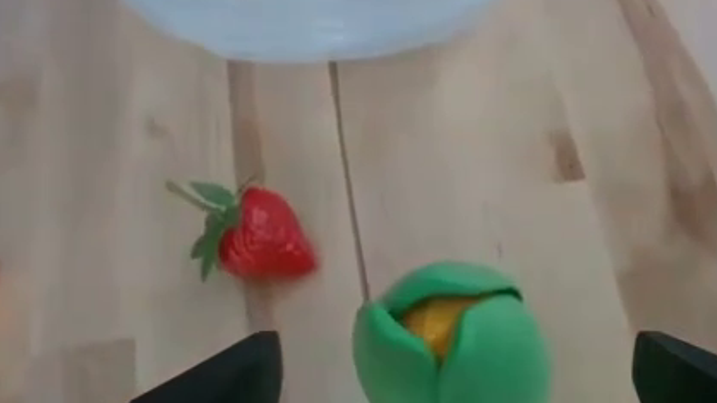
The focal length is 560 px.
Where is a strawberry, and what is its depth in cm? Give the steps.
Pixel: (254, 244)
Edge pixels: (241, 187), (241, 276)
Size in pixels = 276 - 187 = 89 px
Physical size ≈ 3.0 cm
Depth = focal length * physical size / size in pixels = 560 * 3.0 / 89 = 18.9 cm
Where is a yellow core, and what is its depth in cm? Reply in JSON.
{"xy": [429, 321], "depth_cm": 10.8}
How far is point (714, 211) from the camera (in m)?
0.194
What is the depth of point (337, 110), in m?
0.224
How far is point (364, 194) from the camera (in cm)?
21.2
